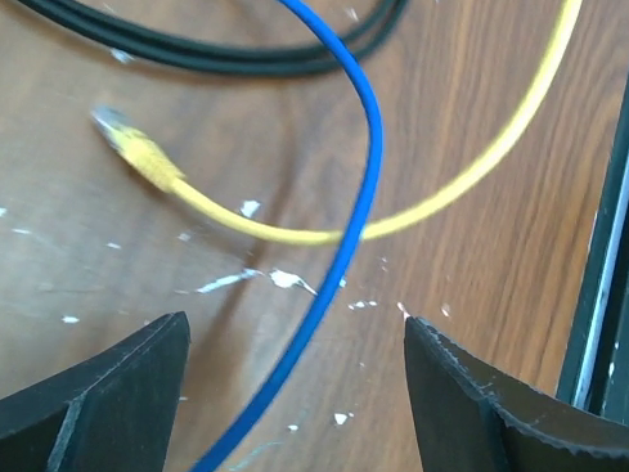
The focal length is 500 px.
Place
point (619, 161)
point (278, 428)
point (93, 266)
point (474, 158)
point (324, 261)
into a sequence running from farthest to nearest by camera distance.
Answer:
point (619, 161), point (474, 158), point (324, 261), point (278, 428), point (93, 266)

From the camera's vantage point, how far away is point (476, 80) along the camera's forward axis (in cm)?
29.9

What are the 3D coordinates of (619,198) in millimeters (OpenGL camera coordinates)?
(211, 26, -341)

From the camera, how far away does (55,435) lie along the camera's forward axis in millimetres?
73

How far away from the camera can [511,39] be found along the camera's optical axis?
31.8 cm

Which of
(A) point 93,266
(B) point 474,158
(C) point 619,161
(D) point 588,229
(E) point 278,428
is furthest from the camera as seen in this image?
(C) point 619,161

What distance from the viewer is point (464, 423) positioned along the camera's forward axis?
0.285 ft

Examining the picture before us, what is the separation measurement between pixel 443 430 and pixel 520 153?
0.24 m

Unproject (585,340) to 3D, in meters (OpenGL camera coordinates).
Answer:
(0.170, -0.065, -0.307)

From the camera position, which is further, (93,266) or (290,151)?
(290,151)

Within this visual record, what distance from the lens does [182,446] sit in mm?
199

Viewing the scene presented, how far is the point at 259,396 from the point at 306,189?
97mm

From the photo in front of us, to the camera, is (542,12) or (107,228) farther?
(542,12)

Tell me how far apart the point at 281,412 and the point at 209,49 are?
0.16 metres

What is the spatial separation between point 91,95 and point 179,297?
9.0cm

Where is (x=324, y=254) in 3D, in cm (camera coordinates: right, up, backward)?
(0.5, -0.9, -23.9)

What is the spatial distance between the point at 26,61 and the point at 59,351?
114 millimetres

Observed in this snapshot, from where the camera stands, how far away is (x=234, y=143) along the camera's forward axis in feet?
0.75

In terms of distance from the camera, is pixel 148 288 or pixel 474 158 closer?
pixel 148 288

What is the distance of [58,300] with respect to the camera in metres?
0.19

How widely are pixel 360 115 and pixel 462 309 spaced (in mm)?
116

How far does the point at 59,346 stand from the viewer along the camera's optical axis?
187 millimetres

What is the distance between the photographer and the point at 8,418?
0.07m
